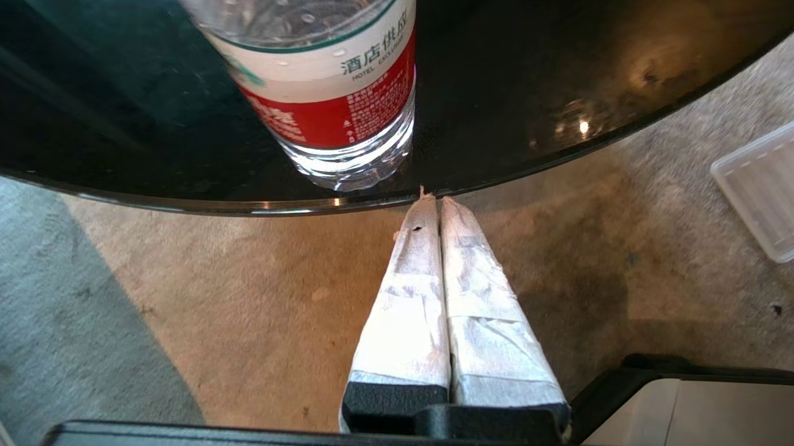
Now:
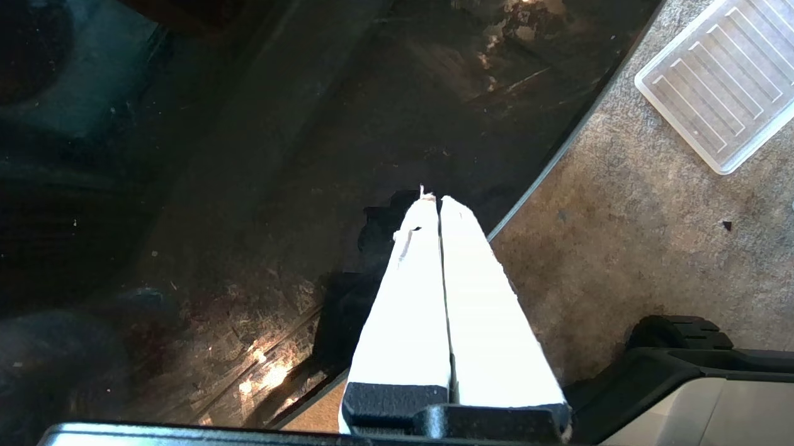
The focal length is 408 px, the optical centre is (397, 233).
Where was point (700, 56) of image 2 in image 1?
[766, 164]
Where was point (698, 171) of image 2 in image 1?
[756, 255]
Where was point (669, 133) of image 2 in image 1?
[733, 217]
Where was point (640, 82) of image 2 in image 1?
[714, 170]
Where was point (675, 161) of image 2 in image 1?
[736, 242]
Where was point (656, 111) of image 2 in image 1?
[724, 197]
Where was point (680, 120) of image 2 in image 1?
[745, 209]
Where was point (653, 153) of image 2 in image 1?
[717, 230]
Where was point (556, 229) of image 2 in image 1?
[624, 269]
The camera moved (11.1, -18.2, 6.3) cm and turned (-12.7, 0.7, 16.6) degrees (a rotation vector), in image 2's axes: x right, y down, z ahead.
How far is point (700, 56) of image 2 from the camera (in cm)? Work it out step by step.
Match in image 1: (766, 164)
Lens distortion: small
With the camera's turn undone = (766, 164) rotated by (12.7, -0.7, -16.6) degrees = (741, -46)
Shift in y = -46 - 56 = -102 px
Pixels from centre = -46 - 233 = -279 px
Depth = (focal length * move down - pixels from centre * move ahead) / shift = (408 * (-18.2) - (-279) * 6.3) / (-102) = (-7425.6 - (-1757.7)) / (-102) = -5667.9 / (-102) = 55.6 cm
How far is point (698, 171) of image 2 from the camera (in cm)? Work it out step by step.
Match in image 1: (756, 255)
Lens distortion: small
With the camera's turn undone = (756, 255) rotated by (12.7, -0.7, -16.6) degrees = (740, 58)
Shift in y = 58 - 171 = -113 px
Pixels from centre = 58 - 233 = -175 px
Depth = (focal length * move down - pixels from centre * move ahead) / shift = (408 * (-18.2) - (-175) * 6.3) / (-113) = (-7425.6 - (-1102.5)) / (-113) = -6323.1 / (-113) = 56.0 cm
